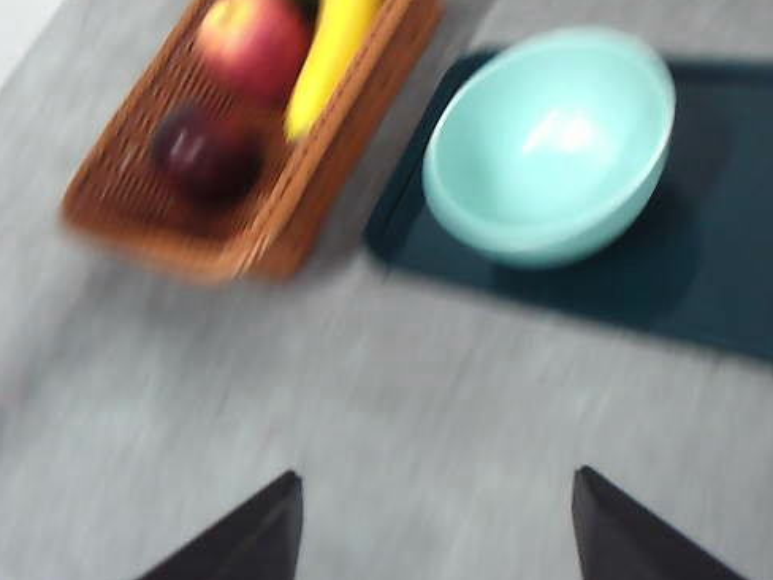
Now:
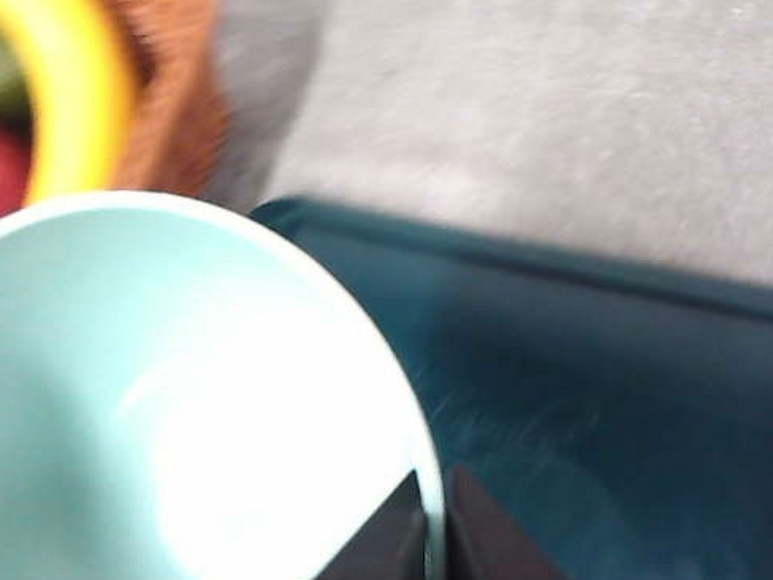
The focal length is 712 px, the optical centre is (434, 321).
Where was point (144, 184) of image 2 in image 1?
[396, 19]
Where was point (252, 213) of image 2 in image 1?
[457, 61]
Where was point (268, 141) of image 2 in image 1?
[470, 22]
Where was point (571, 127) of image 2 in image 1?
out of view
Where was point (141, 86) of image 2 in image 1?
out of view
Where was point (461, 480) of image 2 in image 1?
on the gripper
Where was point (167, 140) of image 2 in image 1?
out of view
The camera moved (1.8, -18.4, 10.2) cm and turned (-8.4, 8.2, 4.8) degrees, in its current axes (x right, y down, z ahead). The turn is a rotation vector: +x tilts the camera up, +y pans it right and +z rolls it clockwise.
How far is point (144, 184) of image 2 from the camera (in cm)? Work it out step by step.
Same point in image 1: (396, 19)
Lens distortion: small
Corrected for the turn = (396, 19) rotated by (8.4, -8.2, -4.8) degrees = (252, -112)
Disparity in y = -112 − 184 = -296 px
Pixels from centre = -112 − 321 = -433 px
Depth = (focal length × move down − pixels from centre × move ahead) / disparity = (712 × (-18.4) − (-433) × 10.2) / (-296) = (-13100.8 − (-4416.6)) / (-296) = -8684.2 / (-296) = 29.3 cm
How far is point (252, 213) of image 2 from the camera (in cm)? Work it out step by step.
Same point in image 1: (457, 61)
Lens distortion: small
Corrected for the turn = (457, 61) rotated by (8.4, -8.2, -4.8) degrees = (325, -64)
Disparity in y = -64 − 213 = -277 px
Pixels from centre = -64 − 321 = -385 px
Depth = (focal length × move down − pixels from centre × move ahead) / disparity = (712 × (-18.4) − (-385) × 10.2) / (-277) = (-13100.8 − (-3927)) / (-277) = -9173.8 / (-277) = 33.1 cm
